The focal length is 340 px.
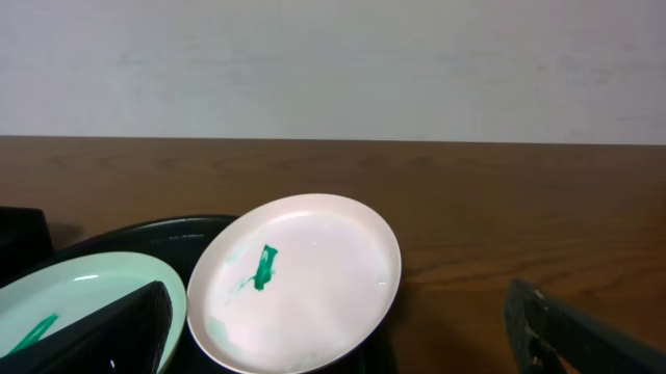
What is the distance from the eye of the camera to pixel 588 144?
55.4 cm

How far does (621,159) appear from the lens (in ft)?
1.663

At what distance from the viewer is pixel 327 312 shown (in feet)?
0.862

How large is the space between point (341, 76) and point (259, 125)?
0.169 m

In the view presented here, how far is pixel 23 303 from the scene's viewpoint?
0.287 meters

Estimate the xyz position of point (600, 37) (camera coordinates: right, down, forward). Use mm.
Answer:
(385, -211, 476)

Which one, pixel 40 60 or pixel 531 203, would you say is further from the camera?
pixel 40 60

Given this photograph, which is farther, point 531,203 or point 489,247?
point 531,203

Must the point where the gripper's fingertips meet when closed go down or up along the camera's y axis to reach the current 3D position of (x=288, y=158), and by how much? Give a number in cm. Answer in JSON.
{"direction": "up", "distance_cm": 7.8}

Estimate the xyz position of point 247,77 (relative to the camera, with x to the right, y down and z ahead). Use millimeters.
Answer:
(-137, -180, 559)

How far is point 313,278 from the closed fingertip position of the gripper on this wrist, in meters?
0.202

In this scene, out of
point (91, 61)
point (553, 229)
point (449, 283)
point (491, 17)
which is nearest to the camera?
point (449, 283)

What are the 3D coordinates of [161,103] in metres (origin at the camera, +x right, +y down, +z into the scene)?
(-0.299, -0.147, 0.598)

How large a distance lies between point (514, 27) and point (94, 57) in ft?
2.204

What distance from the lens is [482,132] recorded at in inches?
22.15

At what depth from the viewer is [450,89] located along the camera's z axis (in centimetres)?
53.4

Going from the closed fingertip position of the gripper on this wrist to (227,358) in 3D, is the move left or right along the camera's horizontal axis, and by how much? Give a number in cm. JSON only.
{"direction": "left", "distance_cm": 7.2}

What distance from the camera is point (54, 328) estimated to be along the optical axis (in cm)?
27.2

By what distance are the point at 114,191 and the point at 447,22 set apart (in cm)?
53.1

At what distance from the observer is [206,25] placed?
52.4cm

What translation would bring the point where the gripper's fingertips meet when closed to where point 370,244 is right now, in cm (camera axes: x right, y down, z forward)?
(3.7, 1.8, 20.6)

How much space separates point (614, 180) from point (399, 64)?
34.1cm

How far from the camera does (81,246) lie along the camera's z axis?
333 millimetres

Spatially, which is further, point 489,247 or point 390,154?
point 390,154

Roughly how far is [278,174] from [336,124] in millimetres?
151

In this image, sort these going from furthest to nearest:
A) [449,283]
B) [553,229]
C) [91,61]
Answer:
1. [91,61]
2. [553,229]
3. [449,283]

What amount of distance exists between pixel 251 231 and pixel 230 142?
0.307m
